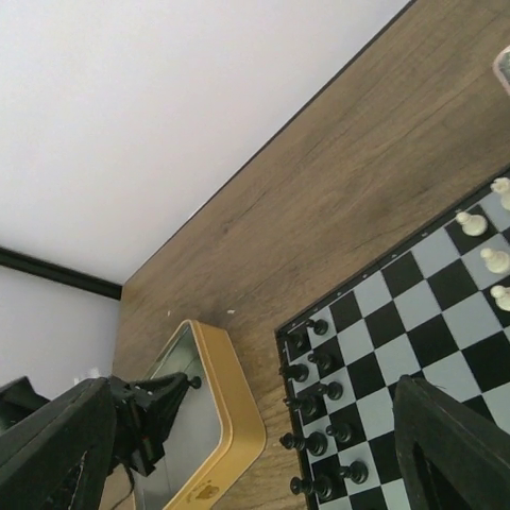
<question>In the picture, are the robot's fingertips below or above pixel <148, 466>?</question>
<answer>above</answer>
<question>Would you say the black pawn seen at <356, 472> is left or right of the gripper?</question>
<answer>right</answer>
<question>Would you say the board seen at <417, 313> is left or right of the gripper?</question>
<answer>right</answer>
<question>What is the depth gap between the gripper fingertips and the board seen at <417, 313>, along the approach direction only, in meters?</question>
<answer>0.205 meters</answer>
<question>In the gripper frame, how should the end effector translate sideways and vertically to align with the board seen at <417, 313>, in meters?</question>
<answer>right: 0.130 meters, down: 0.108 meters</answer>
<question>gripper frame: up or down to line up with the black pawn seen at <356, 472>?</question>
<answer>down</answer>
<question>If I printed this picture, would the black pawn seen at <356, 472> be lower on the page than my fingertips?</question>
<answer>yes</answer>
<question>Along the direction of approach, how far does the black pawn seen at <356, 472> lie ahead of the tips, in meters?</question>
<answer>0.143 meters</answer>
